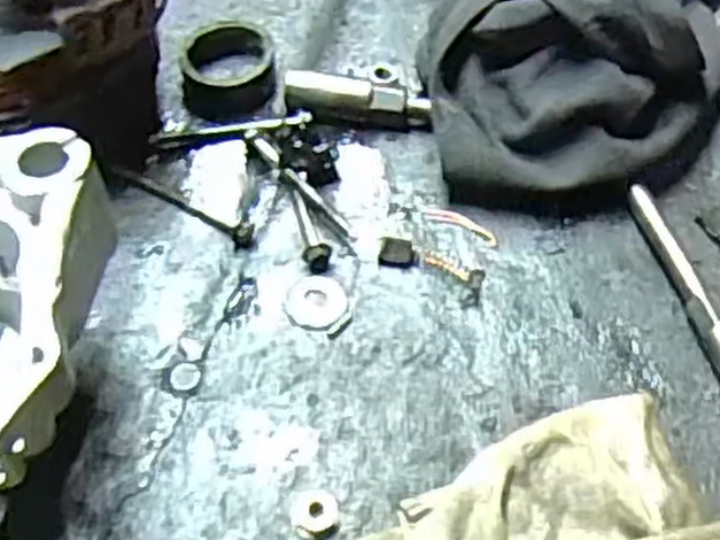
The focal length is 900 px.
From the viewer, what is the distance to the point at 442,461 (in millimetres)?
289

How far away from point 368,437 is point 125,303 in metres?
0.097

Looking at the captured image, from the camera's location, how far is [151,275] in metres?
0.323

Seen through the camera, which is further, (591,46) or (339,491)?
(591,46)

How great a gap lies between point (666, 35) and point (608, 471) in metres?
0.158

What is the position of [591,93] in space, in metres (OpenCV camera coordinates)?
(0.085, -0.065, 0.326)

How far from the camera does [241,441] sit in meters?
0.289

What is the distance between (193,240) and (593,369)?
0.151 metres

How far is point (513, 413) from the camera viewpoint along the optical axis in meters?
0.299

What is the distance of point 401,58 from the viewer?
40.2 cm

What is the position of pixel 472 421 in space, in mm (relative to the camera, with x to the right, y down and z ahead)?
(37, 50, 297)

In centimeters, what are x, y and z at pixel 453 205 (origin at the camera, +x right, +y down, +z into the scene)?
(3.6, -2.5, 35.0)

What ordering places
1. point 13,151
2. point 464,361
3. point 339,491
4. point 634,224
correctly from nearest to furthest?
point 13,151 < point 339,491 < point 464,361 < point 634,224

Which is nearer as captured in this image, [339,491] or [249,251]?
[339,491]

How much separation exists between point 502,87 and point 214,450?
174mm

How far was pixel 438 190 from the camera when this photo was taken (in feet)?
1.161

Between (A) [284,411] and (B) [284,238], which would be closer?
(A) [284,411]

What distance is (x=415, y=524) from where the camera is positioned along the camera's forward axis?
10.43 inches

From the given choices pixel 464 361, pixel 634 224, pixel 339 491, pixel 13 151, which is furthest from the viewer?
pixel 634 224

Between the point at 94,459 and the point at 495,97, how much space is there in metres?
0.194

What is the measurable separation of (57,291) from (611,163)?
0.666 ft

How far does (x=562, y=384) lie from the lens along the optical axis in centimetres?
30.7

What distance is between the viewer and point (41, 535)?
268 mm
